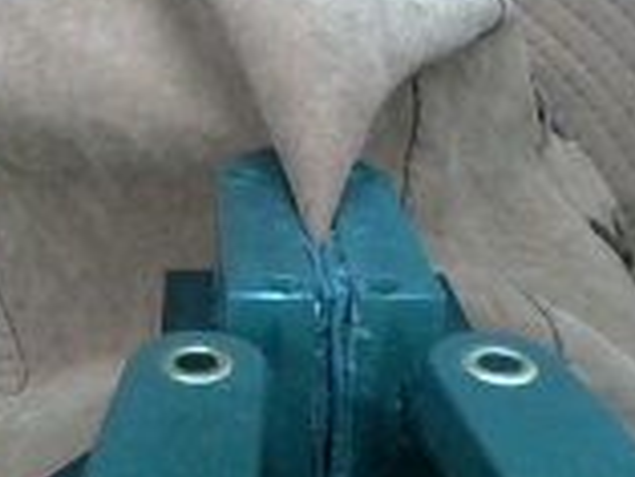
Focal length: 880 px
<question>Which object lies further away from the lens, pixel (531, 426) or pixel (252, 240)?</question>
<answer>Pixel (252, 240).</answer>
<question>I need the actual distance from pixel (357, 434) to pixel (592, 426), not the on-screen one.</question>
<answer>Around 2.5 centimetres.</answer>
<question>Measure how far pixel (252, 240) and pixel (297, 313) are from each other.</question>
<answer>Around 1.1 centimetres.</answer>
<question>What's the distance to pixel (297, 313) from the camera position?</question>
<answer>Around 8.2 centimetres.</answer>
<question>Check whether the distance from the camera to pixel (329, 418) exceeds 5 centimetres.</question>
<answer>Yes.</answer>
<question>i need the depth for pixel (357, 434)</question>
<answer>Around 8.6 centimetres.</answer>
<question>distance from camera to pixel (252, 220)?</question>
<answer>Around 9.3 centimetres.</answer>
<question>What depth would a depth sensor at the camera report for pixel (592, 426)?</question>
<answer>Around 6.7 centimetres.</answer>
